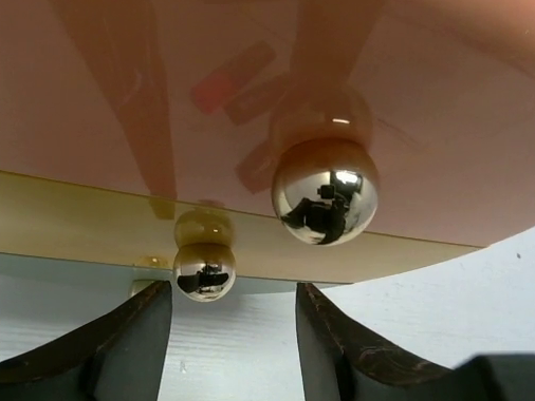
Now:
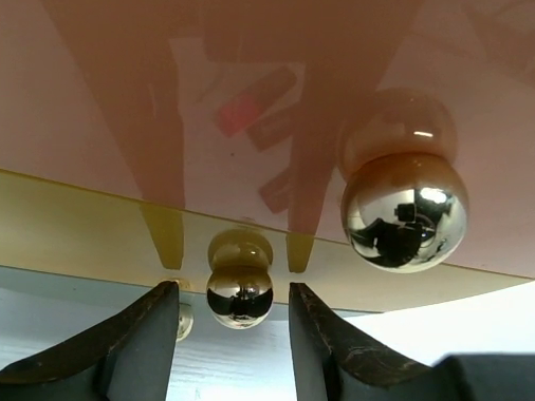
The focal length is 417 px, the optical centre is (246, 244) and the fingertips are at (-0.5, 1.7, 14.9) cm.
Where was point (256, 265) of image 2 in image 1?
[219, 242]
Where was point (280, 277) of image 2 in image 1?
[242, 253]
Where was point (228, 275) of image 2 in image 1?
[194, 252]
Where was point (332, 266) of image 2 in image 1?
[287, 241]
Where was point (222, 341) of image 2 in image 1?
[203, 315]
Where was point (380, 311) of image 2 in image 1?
[349, 282]
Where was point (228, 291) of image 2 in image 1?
[194, 267]
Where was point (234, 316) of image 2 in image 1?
[200, 289]
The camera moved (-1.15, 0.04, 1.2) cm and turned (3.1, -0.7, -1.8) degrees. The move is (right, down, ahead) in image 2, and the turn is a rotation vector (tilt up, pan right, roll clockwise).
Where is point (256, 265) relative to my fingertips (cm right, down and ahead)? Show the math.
In image 1: (219, 242)
Lens distortion: small
With the camera's turn undone = (219, 242) rotated by (-3.1, 0.7, 1.8) degrees = (224, 264)
Disparity in x = 224 − 256 = -32 px
Pixels from centre = 224 − 246 = -22 px
Depth = (focal length × move right − pixels from centre × move ahead) / disparity = (417 × (-1.15) − (-22) × 1.2) / (-32) = (-479.55 − (-26.4)) / (-32) = -453.15 / (-32) = 14.2 cm
Right of the camera = (x − centre x) × depth / focal length = (256 − 246) × 14.2 / 417 = 0.3 cm
Down from the camera = (y − centre y) × depth / focal length = (265 − 244) × 14.2 / 417 = 0.7 cm
From the fingertips = (right, down, depth) − fingertips = (0.3, 0.7, 14.2) − (-0.5, 1.7, 14.9) = (0.8, -1.0, -0.7) cm
Is that point where the fingertips would close? maybe
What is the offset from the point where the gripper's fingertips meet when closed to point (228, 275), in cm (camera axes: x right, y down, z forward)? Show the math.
In image 1: (194, 252)
Lens distortion: small
With the camera's turn undone = (194, 252) rotated by (-3.1, 0.7, 1.8) degrees = (198, 273)
Disparity in x = 198 − 228 = -30 px
Pixels from centre = 198 − 246 = -48 px
Depth = (focal length × move right − pixels from centre × move ahead) / disparity = (417 × (-1.15) − (-48) × 1.2) / (-30) = (-479.55 − (-57.6)) / (-30) = -421.95 / (-30) = 14.1 cm
Right of the camera = (x − centre x) × depth / focal length = (228 − 246) × 14.1 / 417 = -0.6 cm
Down from the camera = (y − centre y) × depth / focal length = (275 − 244) × 14.1 / 417 = 1.0 cm
From the fingertips = (right, down, depth) − fingertips = (-0.6, 1.0, 14.1) − (-0.5, 1.7, 14.9) = (-0.1, -0.7, -0.8) cm
Is that point where the fingertips would close? maybe
